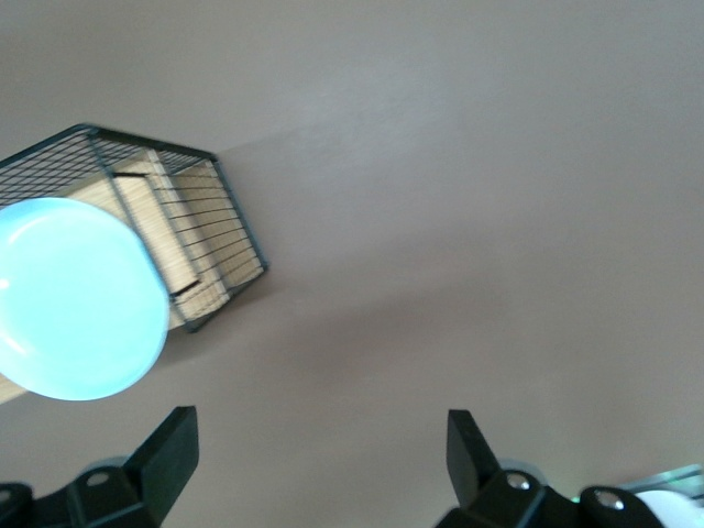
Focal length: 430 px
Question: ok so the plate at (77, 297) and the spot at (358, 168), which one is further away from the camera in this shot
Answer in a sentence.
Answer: Between the spot at (358, 168) and the plate at (77, 297), the one that lies farther from the camera is the spot at (358, 168).

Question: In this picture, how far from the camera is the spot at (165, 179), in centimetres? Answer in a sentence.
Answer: Along the camera's viewing axis, the spot at (165, 179) is 37 centimetres out.

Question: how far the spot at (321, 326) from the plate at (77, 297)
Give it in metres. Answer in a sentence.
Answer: Measured in 3D, the distance from the spot at (321, 326) to the plate at (77, 297) is 0.28 metres.

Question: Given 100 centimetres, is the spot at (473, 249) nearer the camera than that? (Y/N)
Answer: Y

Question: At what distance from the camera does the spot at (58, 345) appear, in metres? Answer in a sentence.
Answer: From the lens, the spot at (58, 345) is about 0.39 metres away.

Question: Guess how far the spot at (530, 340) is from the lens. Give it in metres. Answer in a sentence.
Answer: Along the camera's viewing axis, the spot at (530, 340) is 0.55 metres out.

